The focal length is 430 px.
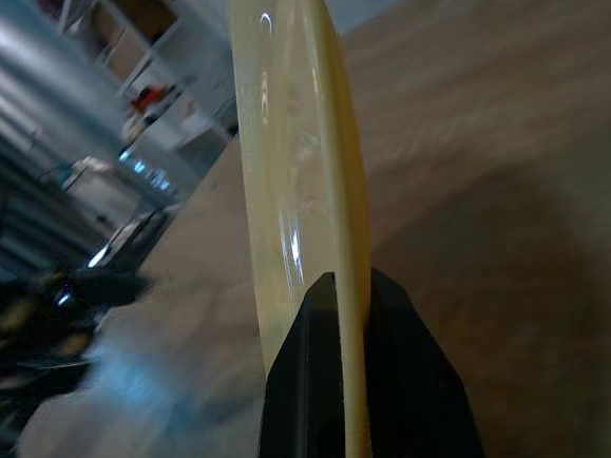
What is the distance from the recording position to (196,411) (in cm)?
24.5

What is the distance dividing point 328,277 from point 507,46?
258 mm

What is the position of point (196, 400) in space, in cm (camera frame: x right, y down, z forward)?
(-6.5, 10.2, 25.3)

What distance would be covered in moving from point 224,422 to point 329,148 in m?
0.194

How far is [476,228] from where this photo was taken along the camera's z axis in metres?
0.186

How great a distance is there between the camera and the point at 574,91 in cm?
20.2

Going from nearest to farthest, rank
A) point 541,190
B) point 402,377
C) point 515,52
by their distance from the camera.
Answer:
point 402,377 < point 541,190 < point 515,52

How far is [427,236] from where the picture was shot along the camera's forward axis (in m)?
0.203

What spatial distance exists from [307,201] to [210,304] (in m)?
0.187

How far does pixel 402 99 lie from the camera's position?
33.6cm

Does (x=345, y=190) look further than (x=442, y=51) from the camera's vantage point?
No

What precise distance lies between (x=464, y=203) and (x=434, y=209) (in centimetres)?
1.7

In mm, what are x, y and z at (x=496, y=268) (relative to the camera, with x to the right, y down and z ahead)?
(74, 15, 165)

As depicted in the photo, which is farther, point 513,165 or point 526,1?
point 526,1

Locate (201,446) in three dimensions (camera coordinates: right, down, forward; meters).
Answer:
(-0.054, 0.112, 0.219)

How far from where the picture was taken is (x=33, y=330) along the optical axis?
0.708 feet

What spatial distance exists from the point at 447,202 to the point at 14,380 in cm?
23.0

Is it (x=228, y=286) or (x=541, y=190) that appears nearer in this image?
(x=541, y=190)

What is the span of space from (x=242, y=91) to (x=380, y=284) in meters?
0.153

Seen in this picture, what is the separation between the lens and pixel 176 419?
0.837 feet

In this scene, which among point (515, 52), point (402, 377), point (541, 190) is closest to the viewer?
point (402, 377)

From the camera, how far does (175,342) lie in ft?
1.082

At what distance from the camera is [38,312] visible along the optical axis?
0.717 feet
